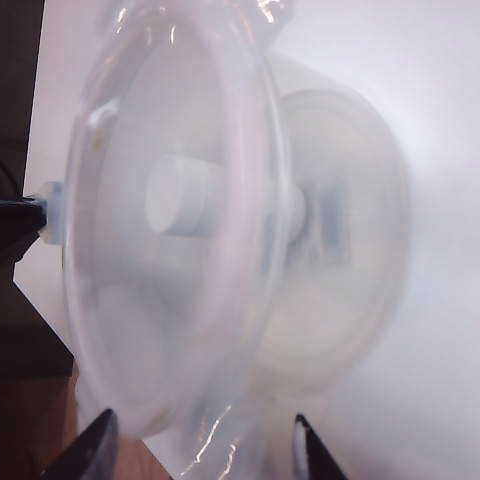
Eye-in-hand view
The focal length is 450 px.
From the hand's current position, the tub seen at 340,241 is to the right.
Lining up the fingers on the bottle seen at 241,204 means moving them one centimetre to the right and two centimetres up.
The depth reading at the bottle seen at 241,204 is thirteen centimetres.
